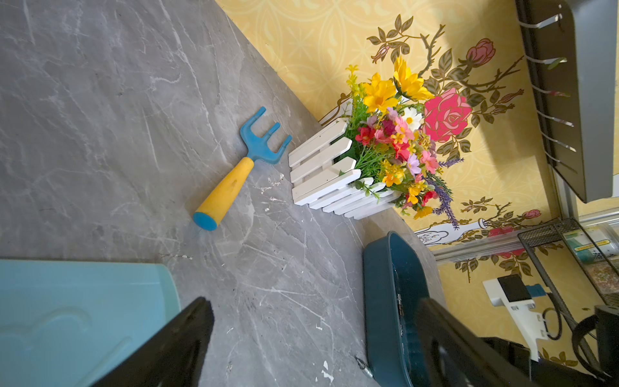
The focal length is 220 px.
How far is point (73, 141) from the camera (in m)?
0.17
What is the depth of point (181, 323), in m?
0.08
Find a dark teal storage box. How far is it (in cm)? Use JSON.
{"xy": [394, 350], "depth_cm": 30.3}
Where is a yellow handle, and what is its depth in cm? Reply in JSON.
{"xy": [209, 214], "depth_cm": 21.0}
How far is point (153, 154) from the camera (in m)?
0.21
